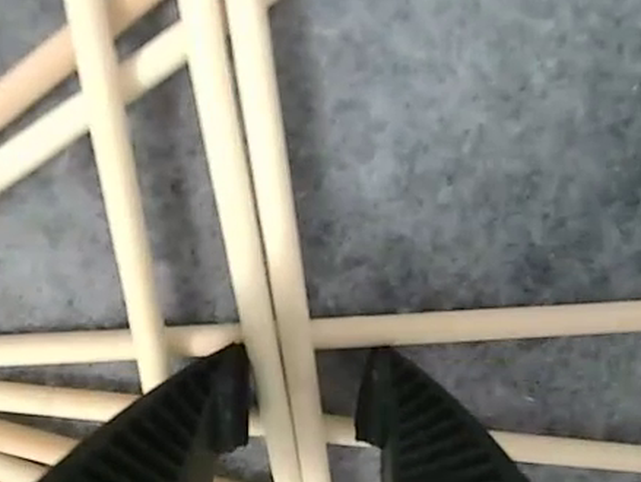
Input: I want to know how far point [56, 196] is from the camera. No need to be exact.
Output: I'd say 12cm.
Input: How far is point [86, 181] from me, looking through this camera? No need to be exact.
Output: Its depth is about 12cm.
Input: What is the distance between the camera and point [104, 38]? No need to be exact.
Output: Looks like 10cm.
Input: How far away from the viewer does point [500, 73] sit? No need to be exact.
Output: Maybe 12cm.
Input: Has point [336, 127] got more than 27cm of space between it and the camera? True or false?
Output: false
